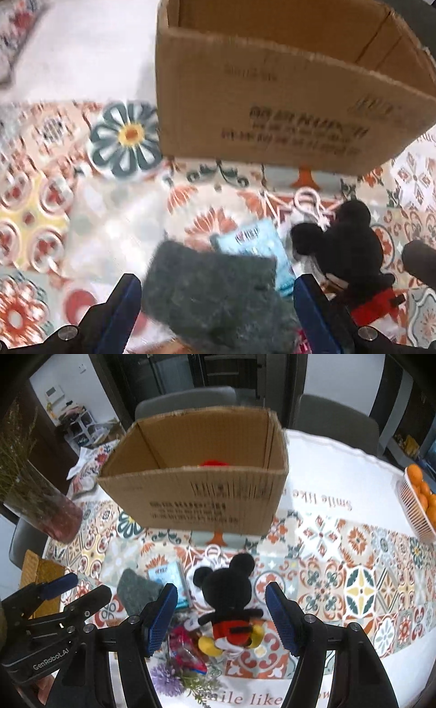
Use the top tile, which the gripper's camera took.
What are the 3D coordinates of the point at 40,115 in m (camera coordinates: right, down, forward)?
(-0.207, -0.078, 0.275)

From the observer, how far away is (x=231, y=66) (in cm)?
15.7

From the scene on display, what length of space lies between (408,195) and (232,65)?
29.7 centimetres

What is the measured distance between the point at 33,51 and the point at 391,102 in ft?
1.468

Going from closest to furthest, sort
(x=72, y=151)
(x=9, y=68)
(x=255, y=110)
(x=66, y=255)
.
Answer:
(x=255, y=110) < (x=66, y=255) < (x=72, y=151) < (x=9, y=68)

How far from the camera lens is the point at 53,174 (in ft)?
0.816

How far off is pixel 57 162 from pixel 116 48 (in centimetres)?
17.9

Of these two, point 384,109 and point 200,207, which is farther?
point 200,207

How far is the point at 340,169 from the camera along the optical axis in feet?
0.922

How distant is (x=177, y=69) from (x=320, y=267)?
7.66 inches

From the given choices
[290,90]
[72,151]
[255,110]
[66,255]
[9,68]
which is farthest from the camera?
[9,68]

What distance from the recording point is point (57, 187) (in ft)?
0.800

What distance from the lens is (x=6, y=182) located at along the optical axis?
0.777 ft

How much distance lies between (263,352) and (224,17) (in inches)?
12.30

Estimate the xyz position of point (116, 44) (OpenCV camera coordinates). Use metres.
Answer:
(-0.138, -0.186, 0.336)

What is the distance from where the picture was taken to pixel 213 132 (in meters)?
0.227

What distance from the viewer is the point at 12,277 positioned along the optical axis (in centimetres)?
20.0

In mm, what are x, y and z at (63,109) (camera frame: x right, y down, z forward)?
(-178, -83, 282)

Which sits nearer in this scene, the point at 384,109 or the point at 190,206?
the point at 384,109

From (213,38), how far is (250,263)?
5.86 inches

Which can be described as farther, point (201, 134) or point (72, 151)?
point (72, 151)

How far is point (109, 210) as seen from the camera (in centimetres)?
24.3

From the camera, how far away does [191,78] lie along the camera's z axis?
0.551 feet
